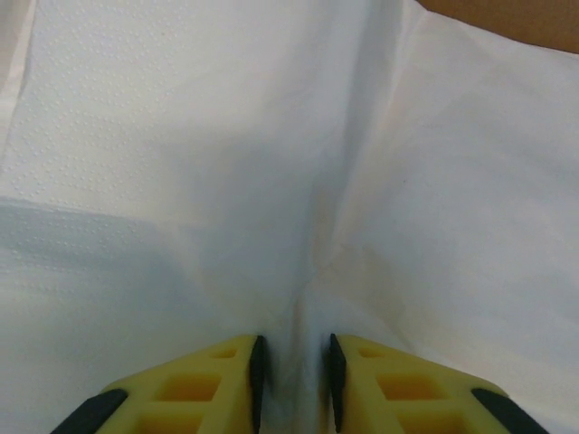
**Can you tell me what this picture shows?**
A close-up of thin white paper-like material with creases and a dotted texture on the left, with the two yellow, black-tipped fingers of a gripper at the bottom edge.

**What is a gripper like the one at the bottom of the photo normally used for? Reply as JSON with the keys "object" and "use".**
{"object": "gripper", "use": "grasping and holding things"}

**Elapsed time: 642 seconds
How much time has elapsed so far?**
So far, 642 seconds have elapsed.

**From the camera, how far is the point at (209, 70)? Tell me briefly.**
Relative to the camera, the point at (209, 70) sits at a depth of 9.2 centimeters.

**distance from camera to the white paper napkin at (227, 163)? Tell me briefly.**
Along the camera's viewing axis, the white paper napkin at (227, 163) is 9.2 centimeters out.

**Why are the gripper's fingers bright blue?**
They're yellow, not blue.

